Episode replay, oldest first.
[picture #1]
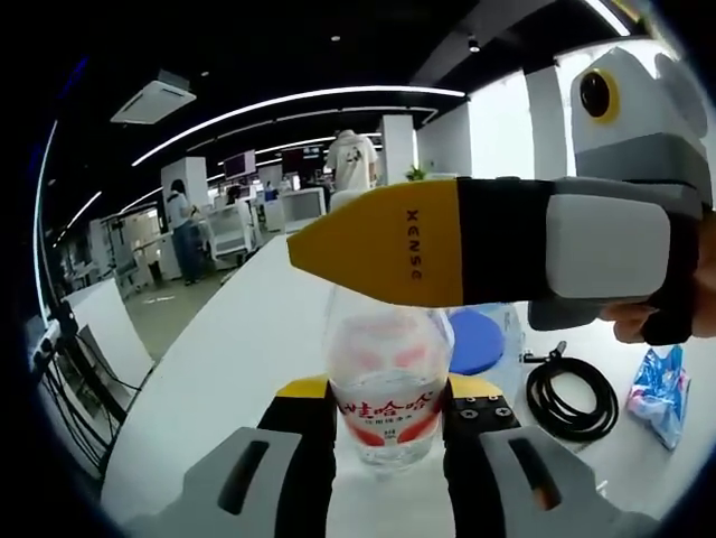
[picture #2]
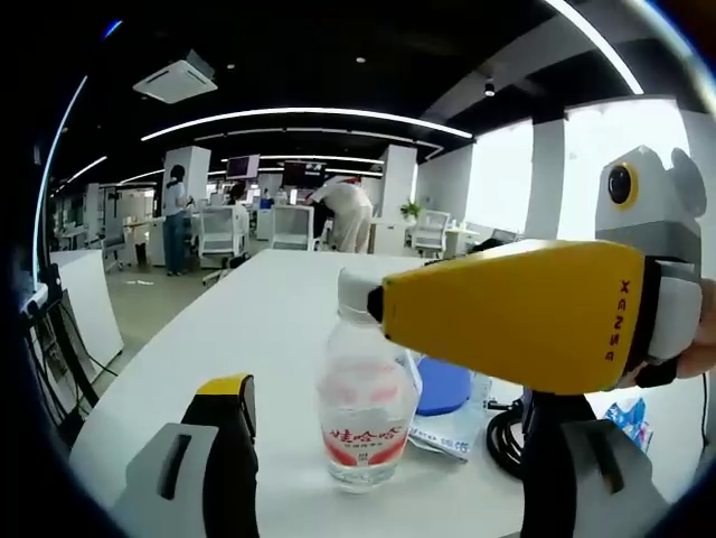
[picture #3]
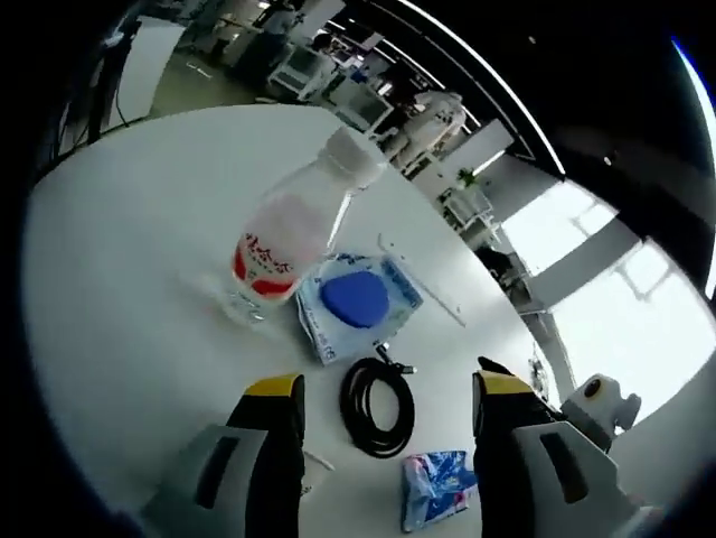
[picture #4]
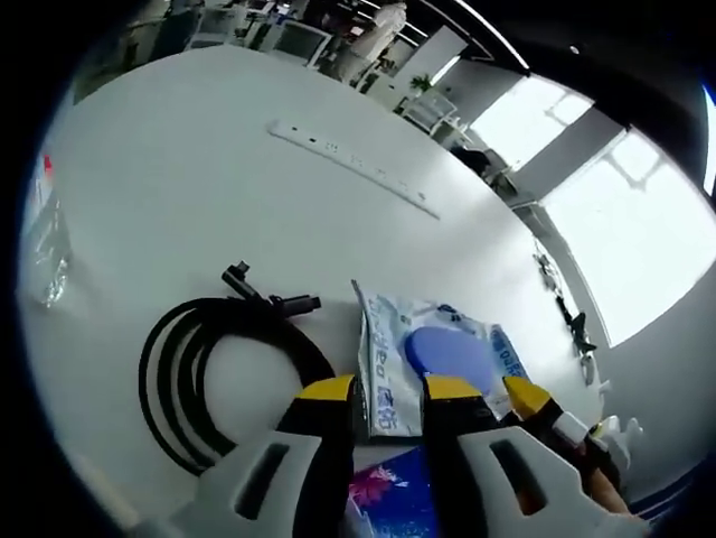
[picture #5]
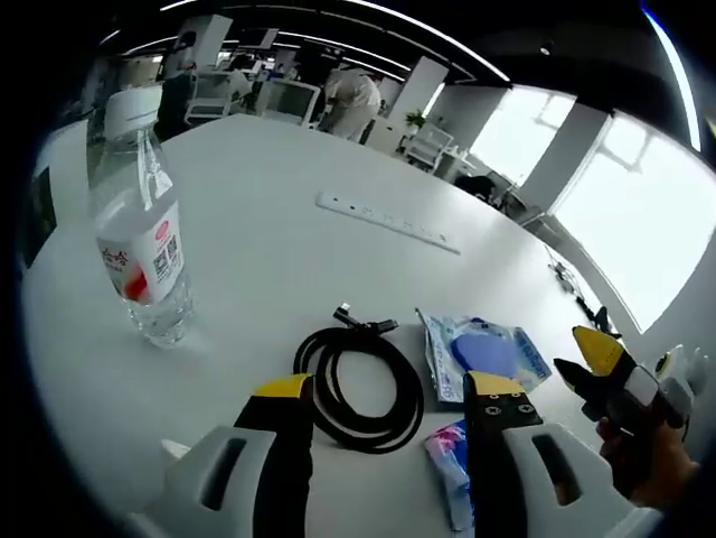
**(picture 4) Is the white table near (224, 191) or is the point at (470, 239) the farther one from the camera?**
The point at (470, 239)

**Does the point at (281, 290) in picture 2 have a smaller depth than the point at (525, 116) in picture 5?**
Yes

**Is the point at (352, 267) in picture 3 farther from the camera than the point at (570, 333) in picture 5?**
No

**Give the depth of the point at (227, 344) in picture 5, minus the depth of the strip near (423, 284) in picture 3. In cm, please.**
-32.9 centimetres

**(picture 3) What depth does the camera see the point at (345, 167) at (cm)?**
10.2 centimetres

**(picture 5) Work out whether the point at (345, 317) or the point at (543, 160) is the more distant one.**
The point at (543, 160)

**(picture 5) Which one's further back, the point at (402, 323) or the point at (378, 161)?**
The point at (378, 161)

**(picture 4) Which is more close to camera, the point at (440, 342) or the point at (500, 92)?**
The point at (440, 342)

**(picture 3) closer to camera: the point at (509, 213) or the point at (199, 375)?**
The point at (199, 375)

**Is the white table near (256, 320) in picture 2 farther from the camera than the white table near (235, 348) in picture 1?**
Yes

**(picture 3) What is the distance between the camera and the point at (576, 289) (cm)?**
213.0 centimetres

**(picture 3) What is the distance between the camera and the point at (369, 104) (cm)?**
159.4 centimetres

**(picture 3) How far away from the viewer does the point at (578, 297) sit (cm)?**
209.3 centimetres

